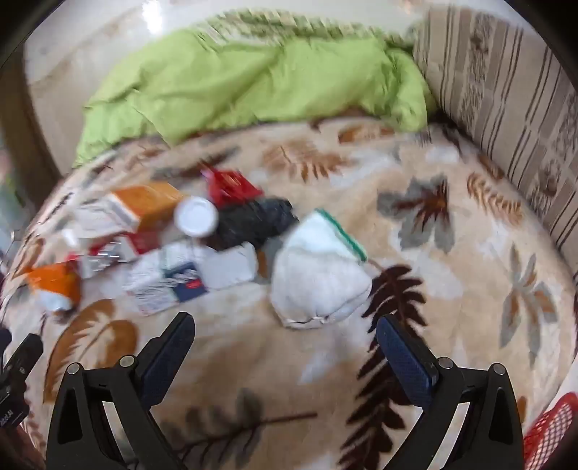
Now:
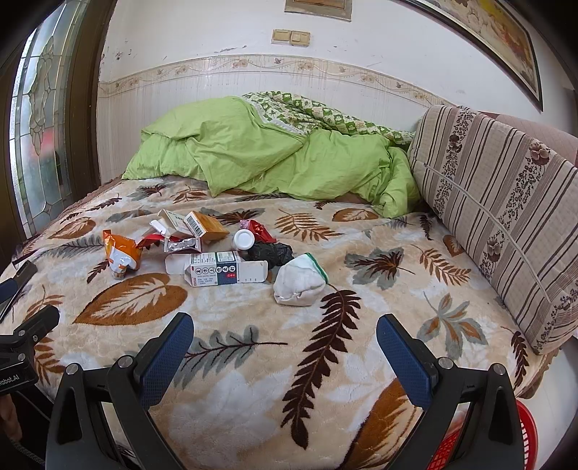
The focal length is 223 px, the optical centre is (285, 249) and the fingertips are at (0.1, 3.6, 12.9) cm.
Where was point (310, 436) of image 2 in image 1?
out of view
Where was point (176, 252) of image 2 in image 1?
[106, 268]
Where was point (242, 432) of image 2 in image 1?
out of view
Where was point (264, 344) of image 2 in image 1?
[276, 422]
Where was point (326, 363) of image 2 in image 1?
[385, 434]
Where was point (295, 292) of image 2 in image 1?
[316, 315]
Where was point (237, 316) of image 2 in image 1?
[220, 373]
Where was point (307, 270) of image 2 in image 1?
[331, 263]
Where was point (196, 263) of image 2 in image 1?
[134, 281]
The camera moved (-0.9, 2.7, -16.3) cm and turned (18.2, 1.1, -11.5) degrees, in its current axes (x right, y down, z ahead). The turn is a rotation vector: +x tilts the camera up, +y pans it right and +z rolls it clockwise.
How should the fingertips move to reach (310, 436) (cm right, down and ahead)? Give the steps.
In image 1: out of view, so can't triangulate
Depth ≈ 15.0 cm
Right of the camera ≈ 2.3 cm
Down from the camera ≈ 17.3 cm
Offset = (right, down, depth) - fingertips = (2.3, 17.3, 15.0) - (0.1, 3.6, 12.9) = (2.2, 13.7, 2.1) cm
Between the fingers? no
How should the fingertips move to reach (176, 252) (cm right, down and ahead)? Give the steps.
In image 1: (106, 268)
Lens distortion: too large to triangulate
Depth ≈ 31.3 cm
Right of the camera ≈ -16.7 cm
Down from the camera ≈ 0.5 cm
Offset = (right, down, depth) - fingertips = (-16.7, 0.5, 31.3) - (0.1, 3.6, 12.9) = (-16.8, -3.1, 18.4) cm
Between the fingers? no
